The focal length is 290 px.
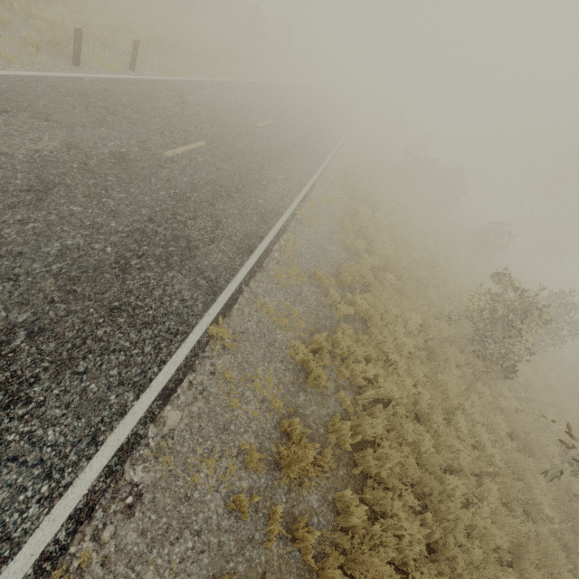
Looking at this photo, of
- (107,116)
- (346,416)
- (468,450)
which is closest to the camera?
(346,416)

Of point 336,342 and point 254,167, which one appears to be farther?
point 254,167

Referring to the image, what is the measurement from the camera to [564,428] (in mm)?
10523

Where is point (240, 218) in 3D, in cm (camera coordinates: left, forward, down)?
(138, 812, -199)

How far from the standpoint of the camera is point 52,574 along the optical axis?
281 centimetres

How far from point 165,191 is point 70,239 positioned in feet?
8.95

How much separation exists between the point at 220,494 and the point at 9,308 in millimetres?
3741

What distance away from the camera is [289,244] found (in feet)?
29.1

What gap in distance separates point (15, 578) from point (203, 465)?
76.1 inches

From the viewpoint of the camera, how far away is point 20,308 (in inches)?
152

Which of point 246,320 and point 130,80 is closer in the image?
point 246,320

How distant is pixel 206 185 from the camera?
26.8ft

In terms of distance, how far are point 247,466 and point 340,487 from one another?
72.3 inches

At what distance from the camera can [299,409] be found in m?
5.50

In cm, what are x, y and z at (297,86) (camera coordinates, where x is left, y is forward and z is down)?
(-74, 2773, -1946)

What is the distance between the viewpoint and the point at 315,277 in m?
8.56

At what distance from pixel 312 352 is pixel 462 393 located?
18.1ft

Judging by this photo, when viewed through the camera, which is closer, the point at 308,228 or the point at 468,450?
the point at 468,450

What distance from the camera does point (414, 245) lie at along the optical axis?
15.0 metres

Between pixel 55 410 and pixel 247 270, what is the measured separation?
14.4 ft

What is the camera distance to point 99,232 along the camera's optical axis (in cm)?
529

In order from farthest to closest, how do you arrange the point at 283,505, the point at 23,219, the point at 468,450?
the point at 468,450
the point at 23,219
the point at 283,505
